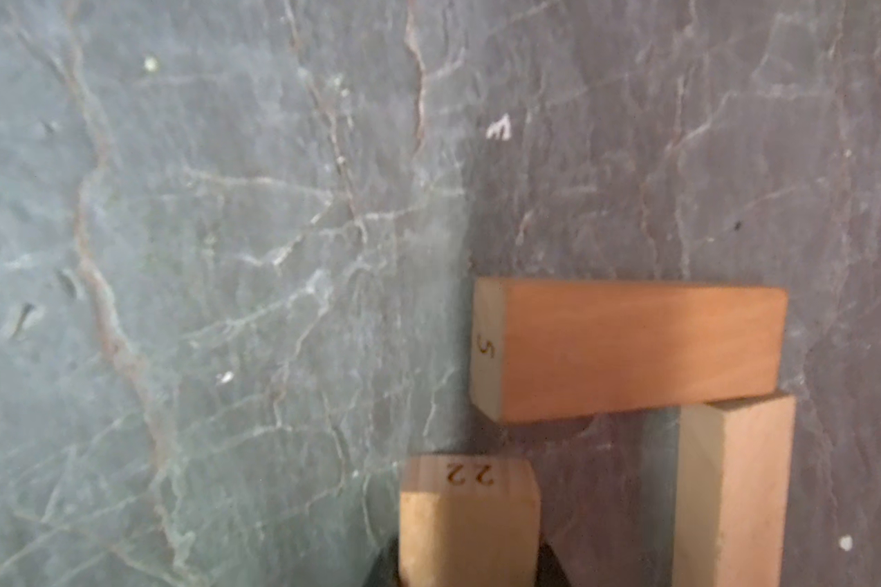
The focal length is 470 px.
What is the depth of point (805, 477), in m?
0.150
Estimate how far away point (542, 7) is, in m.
0.095
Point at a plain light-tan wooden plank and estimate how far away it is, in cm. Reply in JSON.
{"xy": [735, 436], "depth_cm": 11.4}
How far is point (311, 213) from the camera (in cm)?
8.4
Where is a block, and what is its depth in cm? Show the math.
Pixel: (592, 347)
Edge pixels: (626, 410), (630, 281)
Span in the image = √((630 - 626)² + (410 - 281)²) = 129 px
Real span ≈ 2.5 cm
Distance = focal length × real span / span in the image = 470 × 2.5 / 129 = 9.1 cm
